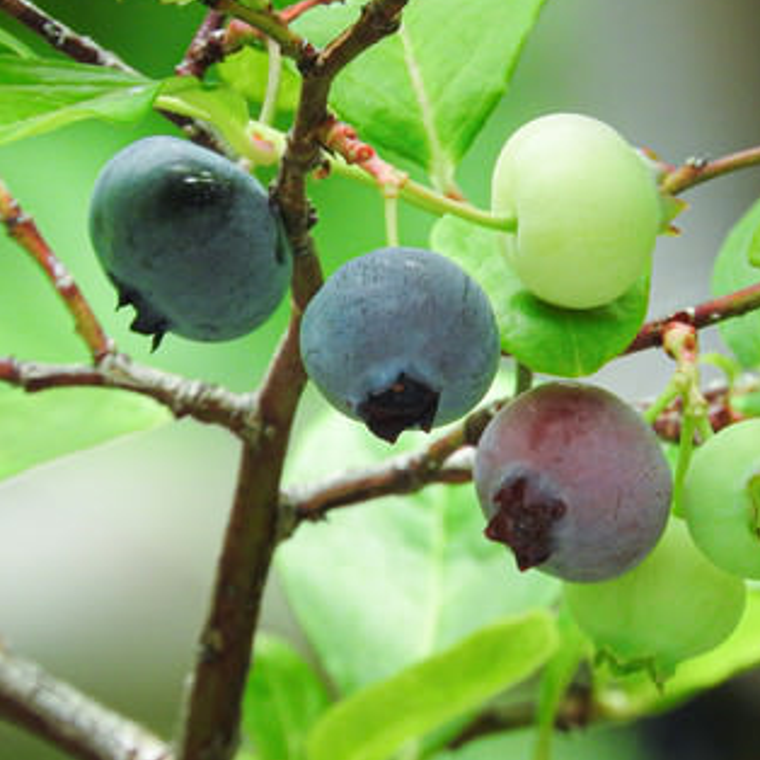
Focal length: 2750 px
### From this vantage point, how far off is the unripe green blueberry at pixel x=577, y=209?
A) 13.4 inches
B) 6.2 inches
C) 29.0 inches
B

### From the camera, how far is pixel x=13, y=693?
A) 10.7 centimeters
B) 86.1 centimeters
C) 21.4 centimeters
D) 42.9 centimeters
C

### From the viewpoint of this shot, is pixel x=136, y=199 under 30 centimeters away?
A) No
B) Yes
B

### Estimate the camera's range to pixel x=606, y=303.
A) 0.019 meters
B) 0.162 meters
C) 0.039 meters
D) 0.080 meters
B

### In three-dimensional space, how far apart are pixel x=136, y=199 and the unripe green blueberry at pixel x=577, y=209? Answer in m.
0.028 meters

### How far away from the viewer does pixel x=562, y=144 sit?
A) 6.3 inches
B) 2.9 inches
A

